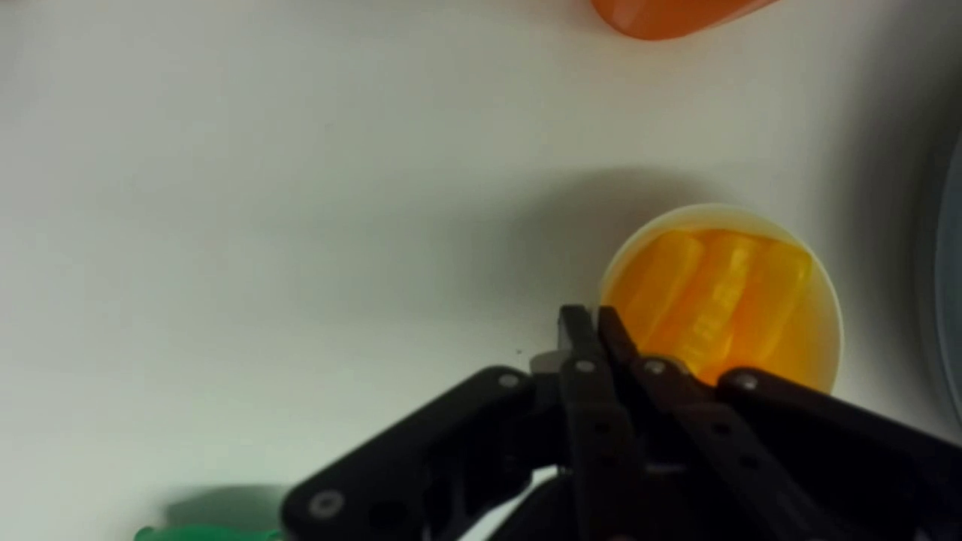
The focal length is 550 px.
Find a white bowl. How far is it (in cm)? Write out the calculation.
Pixel: (714, 216)
Edges: (601, 285), (838, 303)
Size in pixels = sqrt((838 - 601)^2 + (303 - 285)^2) = 238 px
Actual size ≈ 7.2 cm
Depth = focal length * actual size / size in pixels = 550 * 7.2 / 238 = 16.6 cm
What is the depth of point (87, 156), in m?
0.204
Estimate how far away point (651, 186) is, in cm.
19.5
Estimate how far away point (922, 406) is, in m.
0.199
